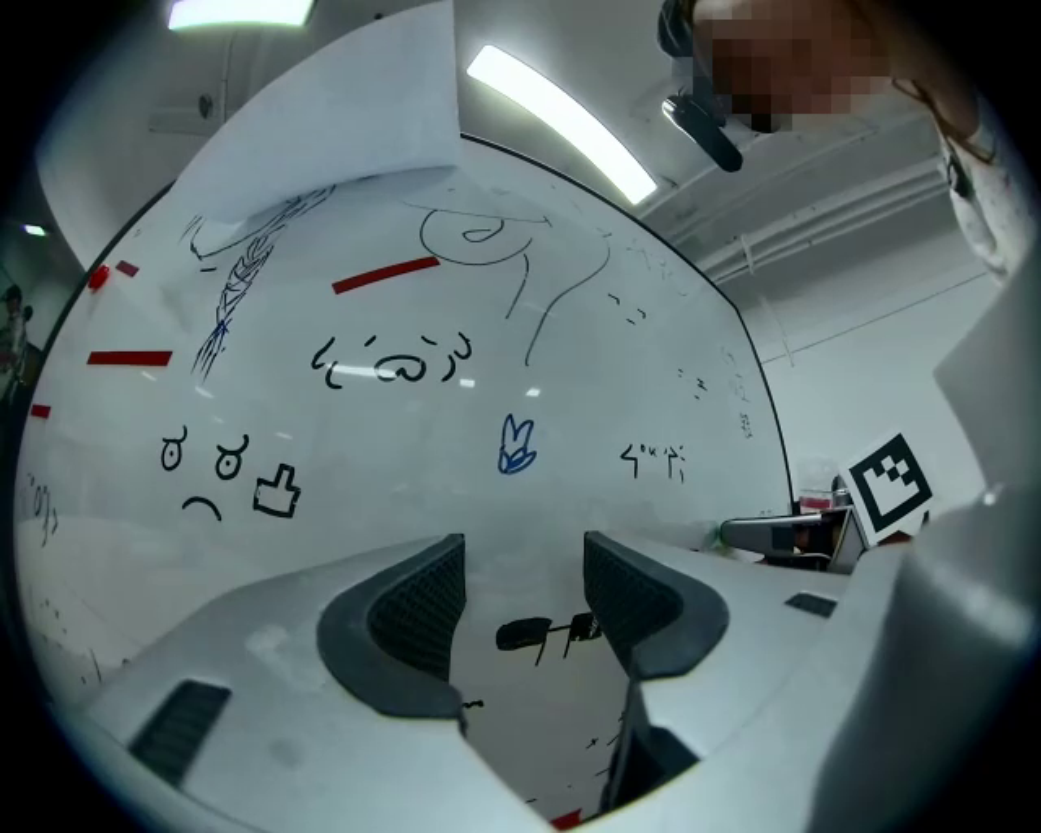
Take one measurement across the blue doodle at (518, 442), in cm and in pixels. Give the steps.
Real size ~ 3.0 cm
Endpoints: (515, 472), (521, 423)
Size in the image = sqrt((521 - 515)**2 + (472 - 423)**2) = 49 px
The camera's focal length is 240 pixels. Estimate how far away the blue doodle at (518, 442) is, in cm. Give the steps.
Distance from the camera = focal length * real size / size in the image = 240 * 3.0 / 49 = 14.7 cm
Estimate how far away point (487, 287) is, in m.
0.180
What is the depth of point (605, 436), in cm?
18.1
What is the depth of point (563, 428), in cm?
16.7
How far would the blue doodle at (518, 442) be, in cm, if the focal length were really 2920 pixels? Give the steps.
Distance from the camera = focal length * real size / size in the image = 2920 * 3.0 / 49 = 178.8 cm
